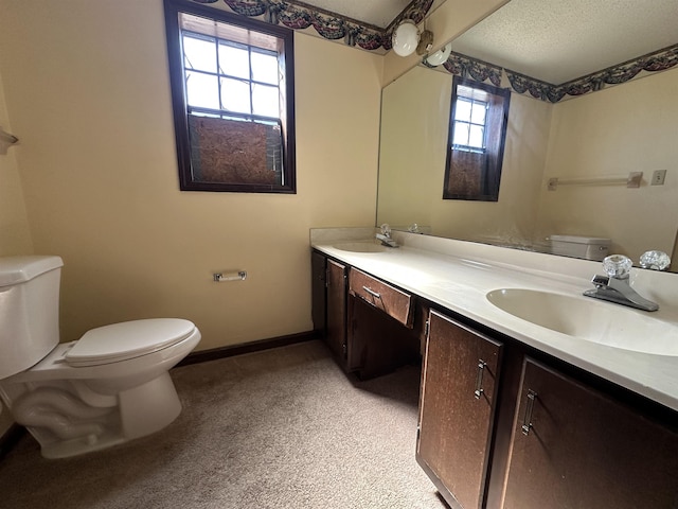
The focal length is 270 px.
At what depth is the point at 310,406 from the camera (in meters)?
1.41

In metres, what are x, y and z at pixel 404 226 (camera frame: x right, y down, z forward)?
(0.47, -0.20, 1.94)

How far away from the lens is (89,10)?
1.30 m

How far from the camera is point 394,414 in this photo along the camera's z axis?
1.37 m

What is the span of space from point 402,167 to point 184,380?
1.99m

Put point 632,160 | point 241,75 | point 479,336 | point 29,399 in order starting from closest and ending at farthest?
1. point 479,336
2. point 632,160
3. point 29,399
4. point 241,75

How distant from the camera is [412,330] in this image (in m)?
1.01

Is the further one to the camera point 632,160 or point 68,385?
point 68,385

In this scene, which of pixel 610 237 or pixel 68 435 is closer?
pixel 610 237

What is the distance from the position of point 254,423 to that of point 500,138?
1.83 meters

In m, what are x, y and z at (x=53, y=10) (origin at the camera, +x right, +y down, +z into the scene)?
(-1.33, -1.13, 1.24)

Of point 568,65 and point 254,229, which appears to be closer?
point 568,65

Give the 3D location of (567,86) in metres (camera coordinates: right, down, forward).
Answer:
(0.87, -0.64, 1.02)

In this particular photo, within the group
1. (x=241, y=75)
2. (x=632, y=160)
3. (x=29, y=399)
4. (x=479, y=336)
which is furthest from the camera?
(x=241, y=75)

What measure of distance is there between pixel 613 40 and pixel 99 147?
2.23 metres

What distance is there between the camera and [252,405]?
1417 mm

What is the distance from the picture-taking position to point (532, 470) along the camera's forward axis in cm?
61

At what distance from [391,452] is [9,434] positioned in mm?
1670

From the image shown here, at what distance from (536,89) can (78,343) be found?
2223mm

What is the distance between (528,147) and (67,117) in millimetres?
2196

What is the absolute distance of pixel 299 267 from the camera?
6.46 feet

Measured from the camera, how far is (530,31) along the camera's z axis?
1.12 m

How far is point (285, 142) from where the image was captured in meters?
1.77
